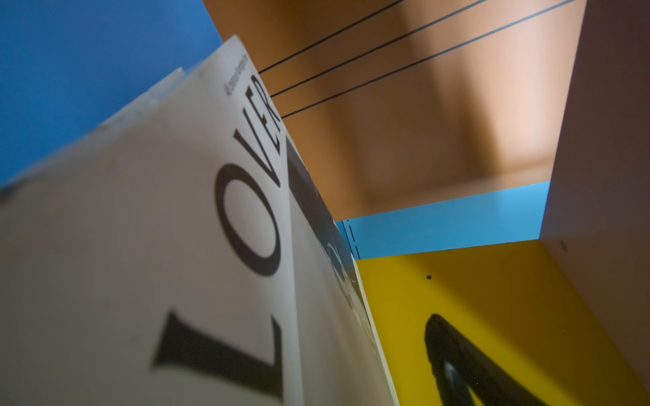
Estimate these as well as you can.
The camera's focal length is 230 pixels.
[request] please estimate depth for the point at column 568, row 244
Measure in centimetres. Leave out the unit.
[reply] 21.4
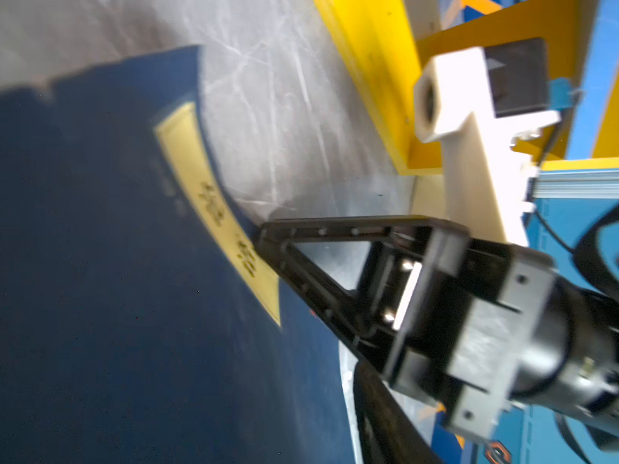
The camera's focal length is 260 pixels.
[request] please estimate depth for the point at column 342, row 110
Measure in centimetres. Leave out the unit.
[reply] 20.4
